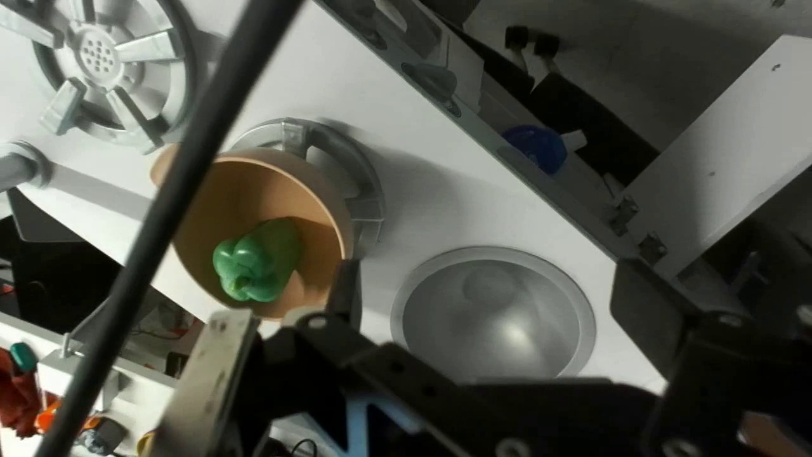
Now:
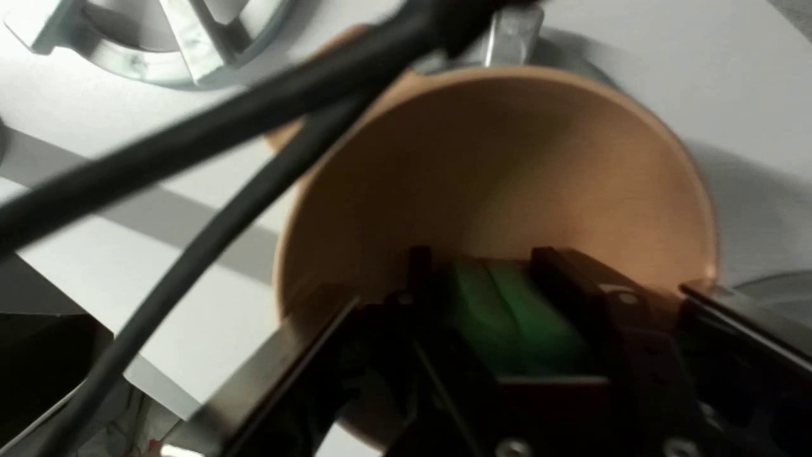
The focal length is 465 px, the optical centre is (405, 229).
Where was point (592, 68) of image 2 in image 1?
[354, 142]
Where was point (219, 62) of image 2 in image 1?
[153, 144]
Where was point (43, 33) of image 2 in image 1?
[61, 125]
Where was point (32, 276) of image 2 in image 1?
hidden
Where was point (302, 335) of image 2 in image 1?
on the gripper
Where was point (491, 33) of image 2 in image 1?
[284, 137]
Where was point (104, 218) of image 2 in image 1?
[112, 210]
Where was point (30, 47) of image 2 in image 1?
[55, 132]
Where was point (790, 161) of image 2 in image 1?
[462, 194]
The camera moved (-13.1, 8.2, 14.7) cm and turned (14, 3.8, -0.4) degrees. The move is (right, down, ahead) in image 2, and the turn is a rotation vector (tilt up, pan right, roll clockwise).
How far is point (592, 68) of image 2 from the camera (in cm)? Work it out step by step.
In image 1: (354, 142)
Lens distortion: small
Without the rotation = (354, 142) rotated by (-14, -3.8, 0.4) degrees = (324, 256)
Parallax in x = 324 - 592 = -268 px
Pixels from centre = 324 - 405 = -81 px
Depth = (focal length · move right - pixels from centre · move ahead) / parallax = (465 · (-13.1) - (-81) · 14.7) / (-268) = (-6091.5 - (-1190.7)) / (-268) = -4900.8 / (-268) = 18.3 cm
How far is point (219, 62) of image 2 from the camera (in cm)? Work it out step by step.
In image 1: (153, 144)
Lens distortion: small
Without the rotation = (153, 144) rotated by (-14, -3.8, 0.4) degrees = (116, 256)
Parallax in y = 256 - 62 = 194 px
Pixels from centre = 256 - 229 = 27 px
Depth = (focal length · move down - pixels from centre · move ahead) / parallax = (465 · 8.2 - 27 · 14.7) / 194 = (3813 - 396.9) / 194 = 3416.1 / 194 = 17.6 cm
